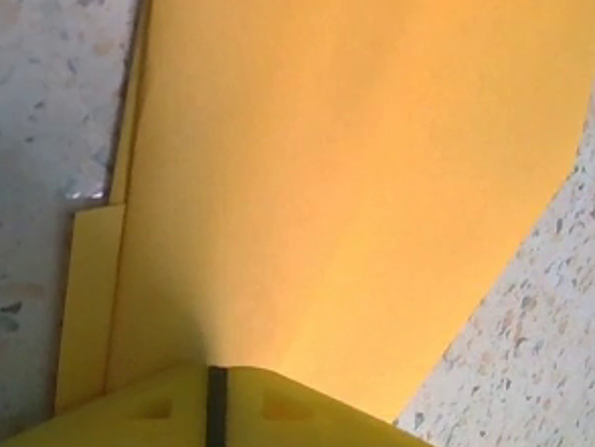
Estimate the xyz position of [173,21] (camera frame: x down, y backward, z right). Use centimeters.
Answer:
(-1.9, -7.3, -1.2)

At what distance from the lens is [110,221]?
7.7cm

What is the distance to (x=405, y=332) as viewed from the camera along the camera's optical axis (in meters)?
0.13

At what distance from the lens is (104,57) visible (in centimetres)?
7.0

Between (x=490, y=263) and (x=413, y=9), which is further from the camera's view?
(x=490, y=263)

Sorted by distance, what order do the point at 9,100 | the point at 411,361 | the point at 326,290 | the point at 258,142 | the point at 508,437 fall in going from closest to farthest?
1. the point at 9,100
2. the point at 258,142
3. the point at 326,290
4. the point at 411,361
5. the point at 508,437

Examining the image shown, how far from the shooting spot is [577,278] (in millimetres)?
173

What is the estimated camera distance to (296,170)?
94 mm

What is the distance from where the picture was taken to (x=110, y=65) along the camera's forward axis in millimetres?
70

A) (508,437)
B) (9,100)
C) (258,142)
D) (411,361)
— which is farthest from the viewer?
(508,437)

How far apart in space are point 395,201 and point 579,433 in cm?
12.6

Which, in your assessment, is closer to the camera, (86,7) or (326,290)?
(86,7)

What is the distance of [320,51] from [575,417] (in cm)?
14.7

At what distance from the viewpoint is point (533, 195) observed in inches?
5.71

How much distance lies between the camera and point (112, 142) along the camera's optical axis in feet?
0.24

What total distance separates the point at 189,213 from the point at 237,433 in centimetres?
2.3

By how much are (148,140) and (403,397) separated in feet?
0.25

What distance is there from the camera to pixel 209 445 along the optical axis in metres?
0.07

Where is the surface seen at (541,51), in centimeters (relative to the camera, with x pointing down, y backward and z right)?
(-2.8, -12.8, 3.9)

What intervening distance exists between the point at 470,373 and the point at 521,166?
4.0 centimetres

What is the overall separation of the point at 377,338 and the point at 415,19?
48 mm

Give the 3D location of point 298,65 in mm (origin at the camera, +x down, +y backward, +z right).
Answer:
(-18, -88, 0)

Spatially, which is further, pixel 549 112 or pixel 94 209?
pixel 549 112
